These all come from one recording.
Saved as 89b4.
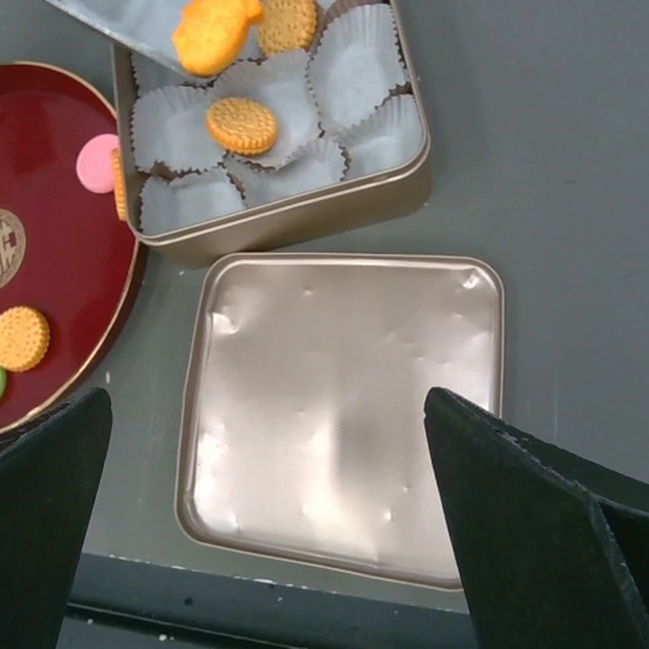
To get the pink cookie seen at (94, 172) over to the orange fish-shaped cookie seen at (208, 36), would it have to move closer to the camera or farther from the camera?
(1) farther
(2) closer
2

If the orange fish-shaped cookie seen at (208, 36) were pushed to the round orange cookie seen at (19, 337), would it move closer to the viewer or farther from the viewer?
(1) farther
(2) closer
1

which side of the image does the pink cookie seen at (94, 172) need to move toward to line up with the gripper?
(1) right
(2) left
1

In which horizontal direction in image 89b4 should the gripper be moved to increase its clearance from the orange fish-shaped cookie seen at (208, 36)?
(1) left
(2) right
2

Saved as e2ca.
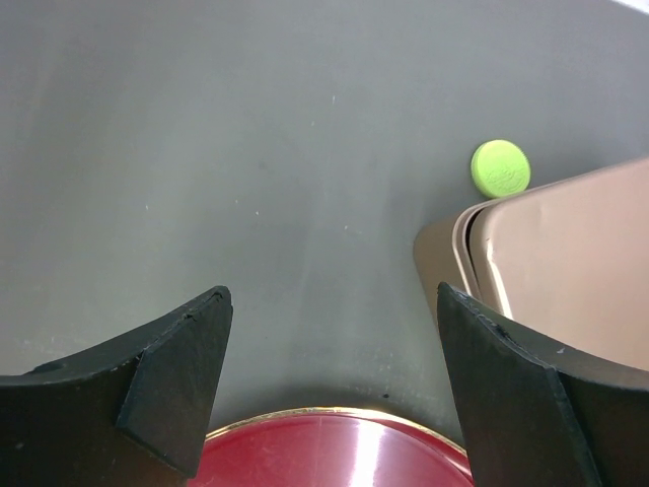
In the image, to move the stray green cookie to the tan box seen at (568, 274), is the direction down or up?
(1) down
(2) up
1

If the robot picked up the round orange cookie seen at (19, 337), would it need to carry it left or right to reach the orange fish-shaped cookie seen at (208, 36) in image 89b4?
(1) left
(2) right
2

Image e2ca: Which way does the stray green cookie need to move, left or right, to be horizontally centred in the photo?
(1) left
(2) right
1

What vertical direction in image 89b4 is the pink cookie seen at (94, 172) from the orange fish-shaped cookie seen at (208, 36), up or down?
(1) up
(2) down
2

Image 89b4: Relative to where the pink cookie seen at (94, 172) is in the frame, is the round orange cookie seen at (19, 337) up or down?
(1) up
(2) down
2

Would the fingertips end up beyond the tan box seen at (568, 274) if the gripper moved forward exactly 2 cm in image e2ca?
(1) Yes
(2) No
2

